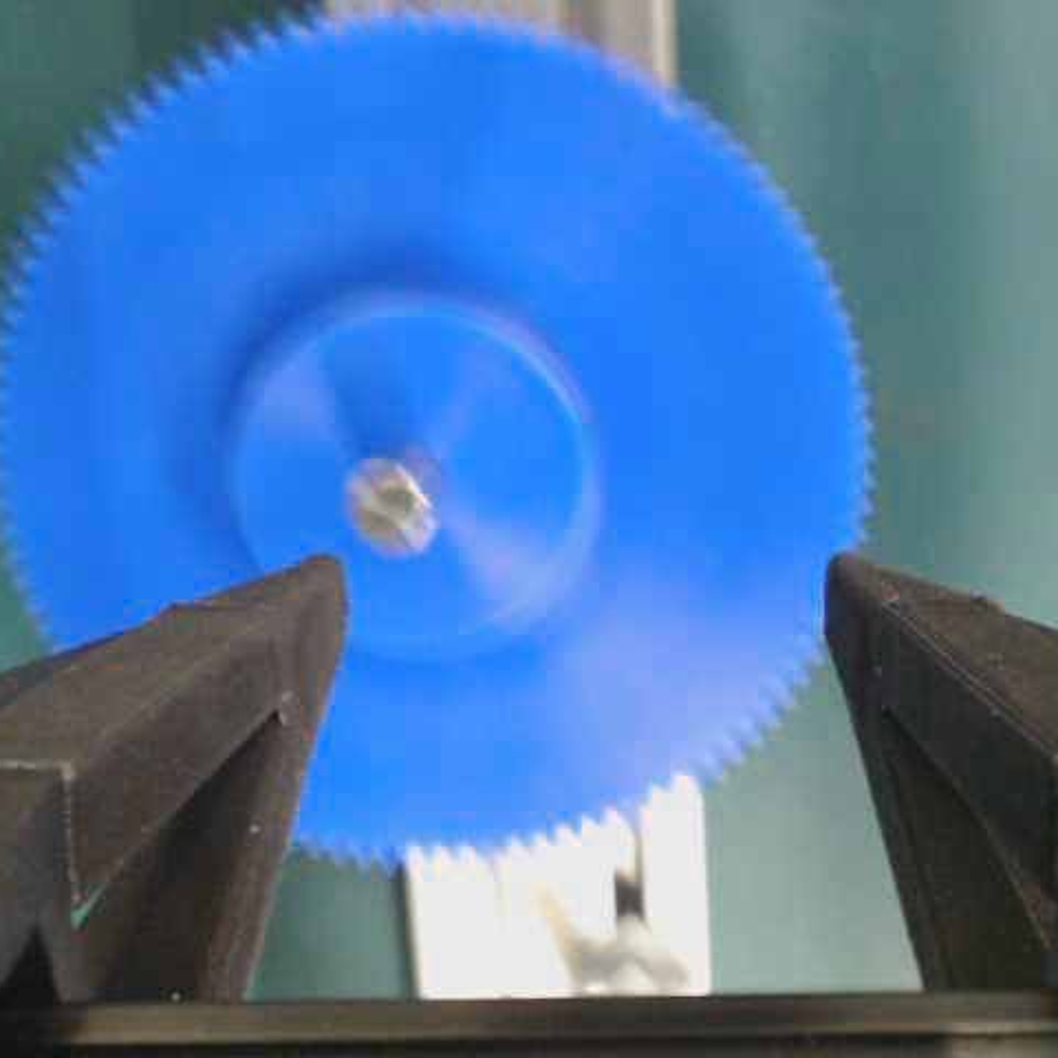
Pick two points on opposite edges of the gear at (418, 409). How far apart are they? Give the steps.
Physical span ≈ 15.5 cm
Edge pixels: (94, 155), (790, 702)
Span in the image = sqrt((790 - 94)^2 + (702 - 155)^2) = 885 px
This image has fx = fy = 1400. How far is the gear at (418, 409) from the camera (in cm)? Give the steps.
Distance from the camera = focal length * physical span / span in the image = 1400 * 15.5 / 885 = 24.5 cm
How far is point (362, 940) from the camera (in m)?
0.323
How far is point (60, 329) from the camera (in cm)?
24.4
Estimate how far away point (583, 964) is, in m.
0.297
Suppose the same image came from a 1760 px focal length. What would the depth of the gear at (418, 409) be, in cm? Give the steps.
Distance from the camera = focal length * physical span / span in the image = 1760 * 15.5 / 885 = 30.8 cm
